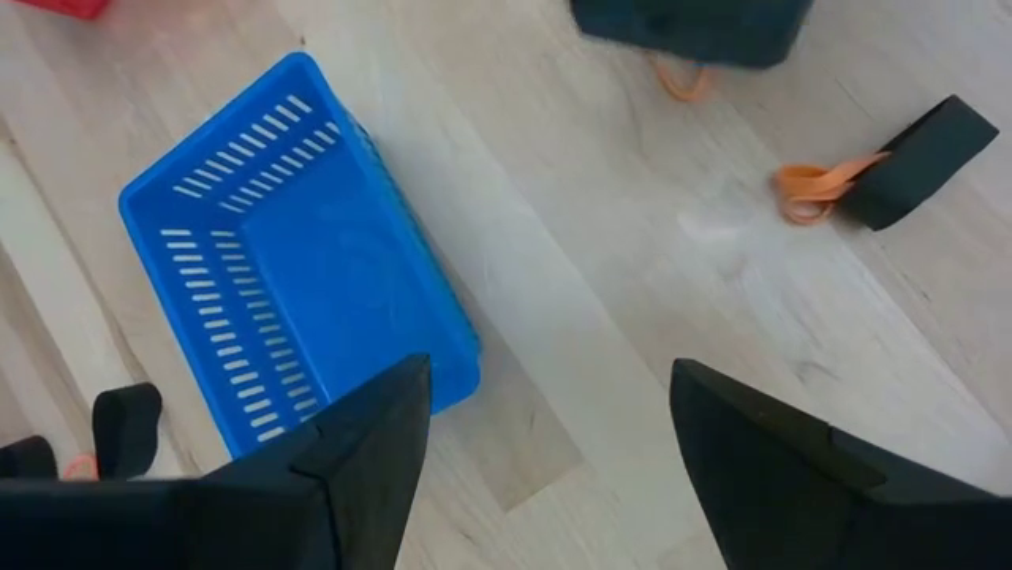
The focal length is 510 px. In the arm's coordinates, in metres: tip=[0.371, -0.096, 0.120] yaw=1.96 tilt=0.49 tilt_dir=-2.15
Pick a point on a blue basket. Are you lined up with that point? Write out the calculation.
Blue basket: at (285, 260)
Where the gripper would land: (612, 341)
Offset right in the image: about -0.167 m
Offset up in the image: about 0.038 m
Image right, in the arm's axes = (cos(yaw), sin(yaw)) = (cos(1.96), sin(1.96)) = (-0.379, 0.925)
Image up, in the arm's axes = (-sin(yaw), cos(yaw)) = (-0.925, -0.379)
Move = offset right * image right + offset up * image up = -0.167 * (-0.379, 0.925) + 0.038 * (-0.925, -0.379) = (0.028, -0.169) m
Goal = tip + move = (0.371, -0.096) + (0.028, -0.169) = (0.399, -0.265) m
Length of the move = sqrt(0.028^2 + (-0.169)^2) = 0.171 m
Lined up (within 0.02 m)? 0.171 >= 0.02, so no
